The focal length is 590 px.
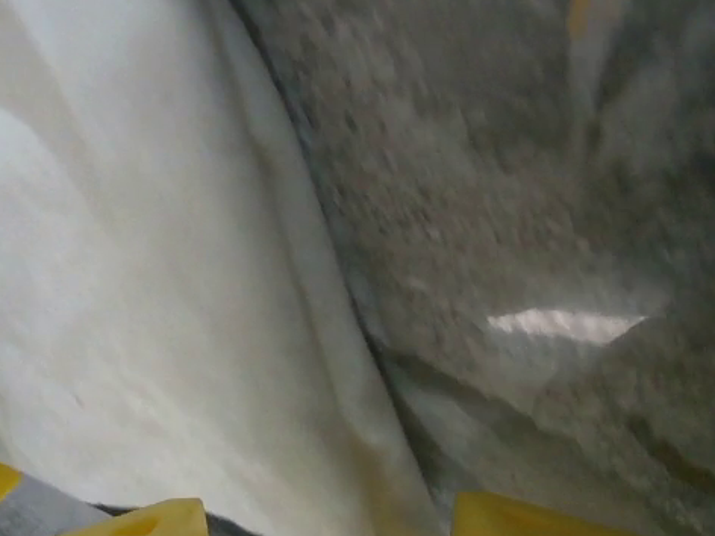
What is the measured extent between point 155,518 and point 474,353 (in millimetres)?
51

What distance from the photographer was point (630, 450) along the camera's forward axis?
0.257 ft

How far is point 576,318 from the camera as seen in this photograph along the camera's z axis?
73mm

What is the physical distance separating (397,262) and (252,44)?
0.115ft

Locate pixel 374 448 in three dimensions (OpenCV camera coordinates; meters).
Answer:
(0.003, 0.030, 0.097)

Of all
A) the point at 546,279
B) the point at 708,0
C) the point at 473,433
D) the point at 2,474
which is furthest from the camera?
the point at 2,474

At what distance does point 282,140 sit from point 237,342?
3.2 centimetres

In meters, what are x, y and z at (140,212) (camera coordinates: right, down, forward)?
(-0.033, -0.009, 0.090)

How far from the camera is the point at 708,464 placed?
0.073 metres

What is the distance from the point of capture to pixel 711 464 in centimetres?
7.3

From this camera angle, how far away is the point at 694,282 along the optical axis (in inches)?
2.49

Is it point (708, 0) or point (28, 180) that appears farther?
point (28, 180)

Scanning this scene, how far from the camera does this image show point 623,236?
0.065 metres

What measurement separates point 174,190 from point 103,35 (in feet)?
0.071

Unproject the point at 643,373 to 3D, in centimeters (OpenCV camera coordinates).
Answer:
(3.4, 1.3, 7.2)

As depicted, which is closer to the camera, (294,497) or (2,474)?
(294,497)

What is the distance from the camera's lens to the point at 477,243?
0.076 metres

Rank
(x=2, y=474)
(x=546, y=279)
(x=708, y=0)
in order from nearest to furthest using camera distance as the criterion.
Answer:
(x=708, y=0), (x=546, y=279), (x=2, y=474)

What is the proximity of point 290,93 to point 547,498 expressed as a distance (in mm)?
72

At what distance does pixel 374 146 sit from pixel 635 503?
61 mm

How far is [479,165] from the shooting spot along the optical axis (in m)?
0.070

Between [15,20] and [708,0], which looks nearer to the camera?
[708,0]

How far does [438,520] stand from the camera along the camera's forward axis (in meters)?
0.106
